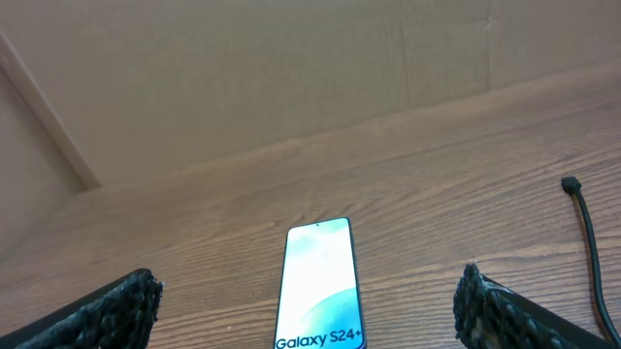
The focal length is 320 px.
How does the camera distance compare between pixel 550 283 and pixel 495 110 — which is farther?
pixel 495 110

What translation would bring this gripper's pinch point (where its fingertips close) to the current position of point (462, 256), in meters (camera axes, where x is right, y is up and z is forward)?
(0.140, -0.041, 0.194)

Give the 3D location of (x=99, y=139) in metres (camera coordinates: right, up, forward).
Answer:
(-0.425, 0.072, 0.626)

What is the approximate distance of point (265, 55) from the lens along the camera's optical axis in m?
0.55

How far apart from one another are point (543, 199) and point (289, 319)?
28.1cm

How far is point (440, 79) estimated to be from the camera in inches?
22.72

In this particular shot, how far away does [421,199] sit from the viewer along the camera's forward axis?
1.220 ft

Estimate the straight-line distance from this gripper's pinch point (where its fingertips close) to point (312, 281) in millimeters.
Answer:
215

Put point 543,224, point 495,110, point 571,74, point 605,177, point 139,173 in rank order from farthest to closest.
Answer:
point 139,173, point 571,74, point 495,110, point 605,177, point 543,224

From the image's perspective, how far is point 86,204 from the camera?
63.0 cm

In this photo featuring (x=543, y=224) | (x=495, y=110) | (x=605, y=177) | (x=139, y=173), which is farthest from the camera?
(x=139, y=173)

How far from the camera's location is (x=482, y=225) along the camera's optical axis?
12.37 inches

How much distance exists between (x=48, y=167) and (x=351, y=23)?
2.160ft

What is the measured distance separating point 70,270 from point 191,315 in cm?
25.2

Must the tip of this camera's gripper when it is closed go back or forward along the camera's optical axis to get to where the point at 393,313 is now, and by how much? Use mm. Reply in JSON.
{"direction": "forward", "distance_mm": 165}

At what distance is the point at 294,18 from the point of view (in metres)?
0.53

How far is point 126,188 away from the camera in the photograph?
0.64 meters

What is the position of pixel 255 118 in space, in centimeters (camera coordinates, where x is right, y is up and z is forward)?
(-10.8, 10.9, 60.8)

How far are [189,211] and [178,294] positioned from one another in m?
0.17

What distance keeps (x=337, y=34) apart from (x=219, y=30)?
0.20 meters

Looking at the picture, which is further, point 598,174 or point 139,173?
point 139,173

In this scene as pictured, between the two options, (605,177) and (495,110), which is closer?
(605,177)

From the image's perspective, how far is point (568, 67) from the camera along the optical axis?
57.0 centimetres

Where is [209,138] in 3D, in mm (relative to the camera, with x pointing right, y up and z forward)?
(-204, 74, 628)

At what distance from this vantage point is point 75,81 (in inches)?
22.47

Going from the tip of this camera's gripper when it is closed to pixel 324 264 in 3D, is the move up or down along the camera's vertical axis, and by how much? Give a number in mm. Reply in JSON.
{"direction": "down", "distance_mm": 55}

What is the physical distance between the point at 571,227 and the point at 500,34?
0.40m
